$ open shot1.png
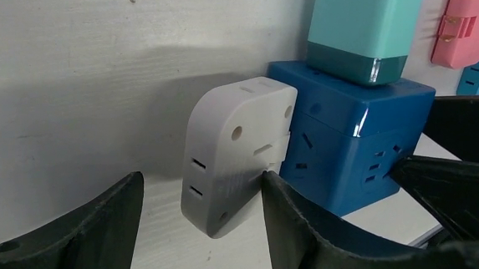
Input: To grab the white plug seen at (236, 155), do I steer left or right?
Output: Right.
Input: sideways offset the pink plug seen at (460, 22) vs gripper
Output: Right 7.0 inches.
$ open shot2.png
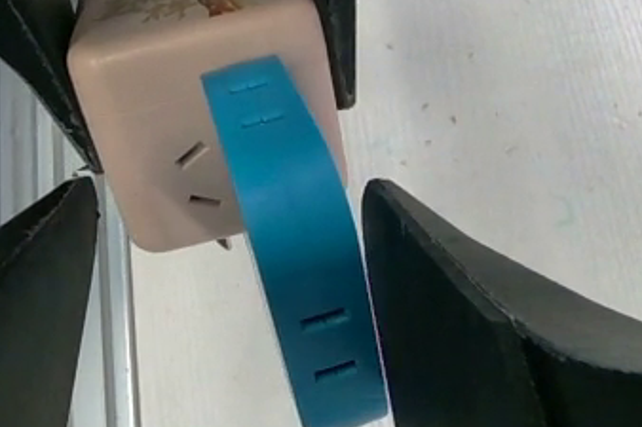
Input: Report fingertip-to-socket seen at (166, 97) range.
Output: 1.1 inches.
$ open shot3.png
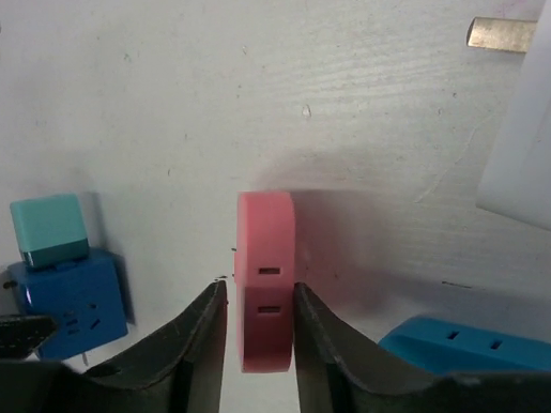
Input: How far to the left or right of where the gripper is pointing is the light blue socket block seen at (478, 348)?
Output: Right 2.6 inches.
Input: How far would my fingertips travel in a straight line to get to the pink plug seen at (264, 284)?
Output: 0.4 inches.
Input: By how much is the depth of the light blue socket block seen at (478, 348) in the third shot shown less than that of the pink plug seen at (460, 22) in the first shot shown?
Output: 4.0 inches.
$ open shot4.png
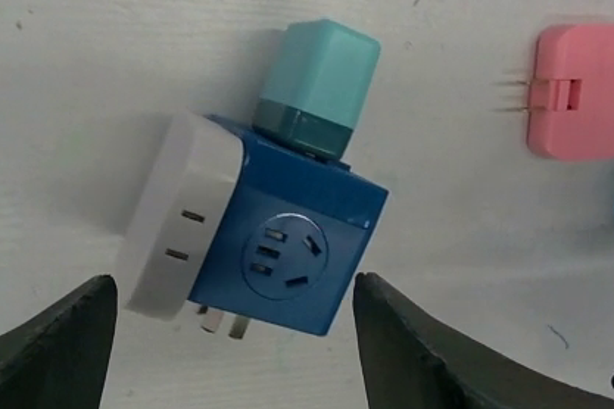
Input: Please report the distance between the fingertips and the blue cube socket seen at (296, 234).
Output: 1.9 inches.
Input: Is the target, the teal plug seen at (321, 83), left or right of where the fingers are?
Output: Right.
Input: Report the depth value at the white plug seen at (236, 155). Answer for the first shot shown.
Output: 4.9 inches.
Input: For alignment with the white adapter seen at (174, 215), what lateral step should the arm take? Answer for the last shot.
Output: Left 0.8 inches.
